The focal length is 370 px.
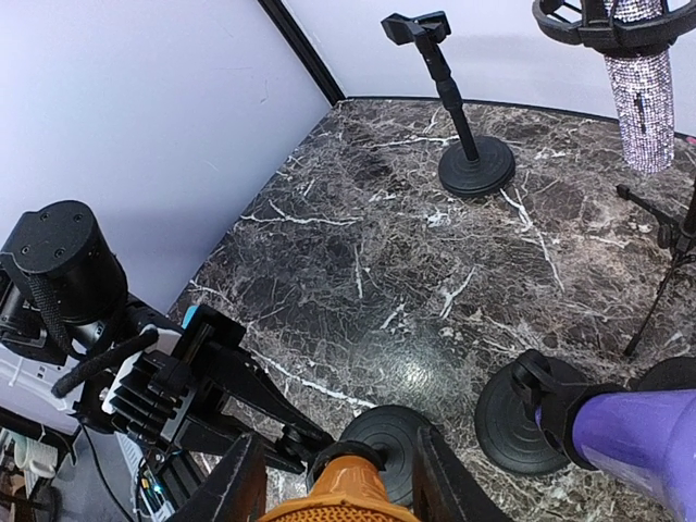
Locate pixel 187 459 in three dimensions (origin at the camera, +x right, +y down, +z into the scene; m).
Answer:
(-0.213, 0.279, 0.448)

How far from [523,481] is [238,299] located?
0.473 meters

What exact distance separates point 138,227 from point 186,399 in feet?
1.793

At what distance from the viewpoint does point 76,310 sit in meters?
0.185

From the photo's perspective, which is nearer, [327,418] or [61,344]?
[61,344]

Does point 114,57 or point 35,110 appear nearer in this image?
point 35,110

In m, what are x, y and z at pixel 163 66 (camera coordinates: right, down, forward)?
(-0.320, -0.358, 0.569)

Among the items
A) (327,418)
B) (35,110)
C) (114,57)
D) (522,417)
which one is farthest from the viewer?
(114,57)

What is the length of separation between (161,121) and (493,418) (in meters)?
0.685

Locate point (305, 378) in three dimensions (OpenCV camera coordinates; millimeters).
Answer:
(-40, 142, 436)

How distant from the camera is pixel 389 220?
0.512 metres

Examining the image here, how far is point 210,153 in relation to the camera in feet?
2.260

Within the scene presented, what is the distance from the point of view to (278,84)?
742 mm

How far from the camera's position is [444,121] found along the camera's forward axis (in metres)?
0.572

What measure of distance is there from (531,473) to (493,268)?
222 millimetres

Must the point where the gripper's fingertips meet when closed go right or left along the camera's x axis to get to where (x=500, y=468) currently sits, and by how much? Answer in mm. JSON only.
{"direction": "right", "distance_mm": 144}

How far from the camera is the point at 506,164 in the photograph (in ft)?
1.447

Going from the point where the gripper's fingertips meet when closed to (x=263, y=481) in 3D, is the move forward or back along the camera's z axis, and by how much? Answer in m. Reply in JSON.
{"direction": "back", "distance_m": 0.021}

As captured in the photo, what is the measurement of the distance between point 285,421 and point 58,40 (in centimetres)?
67.2

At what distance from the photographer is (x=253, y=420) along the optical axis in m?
0.437

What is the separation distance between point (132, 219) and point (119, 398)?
1.941 ft

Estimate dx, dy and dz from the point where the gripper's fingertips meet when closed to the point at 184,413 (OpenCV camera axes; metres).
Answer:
(-0.088, 0.034, 0.095)

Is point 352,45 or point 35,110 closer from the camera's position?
point 35,110

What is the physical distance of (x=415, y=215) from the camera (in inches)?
19.40

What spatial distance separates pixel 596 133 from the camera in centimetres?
40.6

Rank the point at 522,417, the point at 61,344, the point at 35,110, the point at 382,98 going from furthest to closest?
the point at 382,98 > the point at 35,110 > the point at 522,417 > the point at 61,344

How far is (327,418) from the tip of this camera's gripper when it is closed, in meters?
0.322
